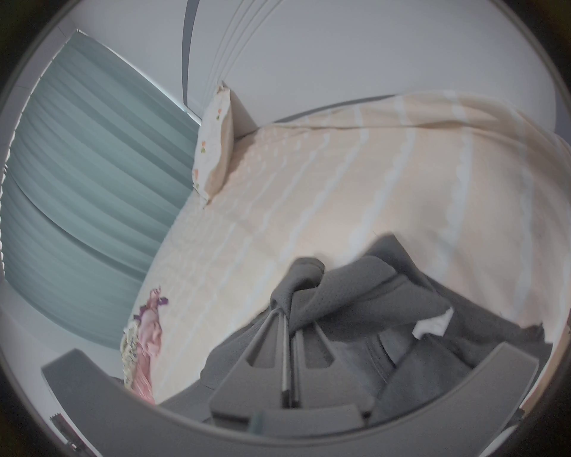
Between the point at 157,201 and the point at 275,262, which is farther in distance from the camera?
the point at 157,201

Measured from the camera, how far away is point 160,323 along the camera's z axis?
36.6 cm

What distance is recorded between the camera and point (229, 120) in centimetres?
45.2

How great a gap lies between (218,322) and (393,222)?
0.272 metres

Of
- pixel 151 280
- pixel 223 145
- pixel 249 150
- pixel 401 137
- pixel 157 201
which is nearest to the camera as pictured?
pixel 401 137

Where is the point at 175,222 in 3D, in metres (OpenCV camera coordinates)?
(-0.764, -0.048, 0.937)

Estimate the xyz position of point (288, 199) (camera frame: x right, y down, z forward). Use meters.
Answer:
(0.006, -0.049, 0.252)

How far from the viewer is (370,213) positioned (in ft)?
0.495

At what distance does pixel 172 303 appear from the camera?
360mm

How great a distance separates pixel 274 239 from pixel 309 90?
1.046 ft

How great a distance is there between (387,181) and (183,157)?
1580mm

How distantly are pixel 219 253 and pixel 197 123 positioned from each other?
1449mm

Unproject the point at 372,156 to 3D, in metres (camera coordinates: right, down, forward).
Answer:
(0.122, -0.100, 0.184)

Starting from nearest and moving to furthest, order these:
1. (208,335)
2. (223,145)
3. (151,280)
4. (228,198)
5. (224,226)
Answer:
(208,335)
(224,226)
(228,198)
(223,145)
(151,280)

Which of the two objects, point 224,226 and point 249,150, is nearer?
point 224,226

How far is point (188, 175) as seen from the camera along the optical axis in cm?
126.1

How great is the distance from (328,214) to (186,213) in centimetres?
84.3

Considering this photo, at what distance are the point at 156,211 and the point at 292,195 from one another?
152.7 centimetres

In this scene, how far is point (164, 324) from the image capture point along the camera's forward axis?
34.3cm

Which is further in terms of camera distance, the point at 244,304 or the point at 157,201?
the point at 157,201

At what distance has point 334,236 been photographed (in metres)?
0.166

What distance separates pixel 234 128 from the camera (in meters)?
0.665

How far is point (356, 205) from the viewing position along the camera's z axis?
0.167 m
